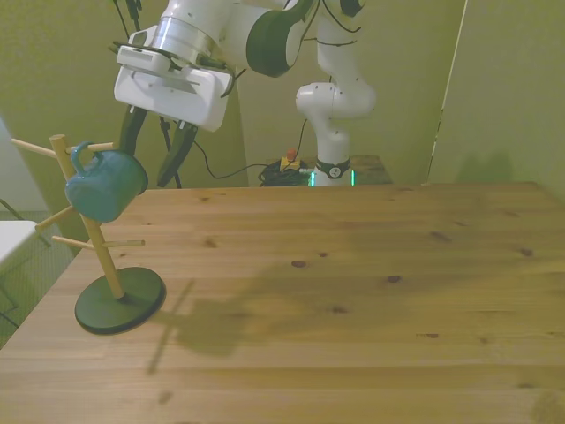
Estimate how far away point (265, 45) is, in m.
0.52
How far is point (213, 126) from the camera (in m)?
0.48
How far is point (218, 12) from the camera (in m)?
0.49
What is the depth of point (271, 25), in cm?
51.1
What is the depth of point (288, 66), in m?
0.56
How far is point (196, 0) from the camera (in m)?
0.47
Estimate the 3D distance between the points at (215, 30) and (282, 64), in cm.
11.0
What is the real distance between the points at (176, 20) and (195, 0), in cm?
3.8
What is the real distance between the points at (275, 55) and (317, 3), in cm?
19.3
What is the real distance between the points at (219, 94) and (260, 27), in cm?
13.5
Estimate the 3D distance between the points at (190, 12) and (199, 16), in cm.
1.3
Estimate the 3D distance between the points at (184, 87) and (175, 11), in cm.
9.9
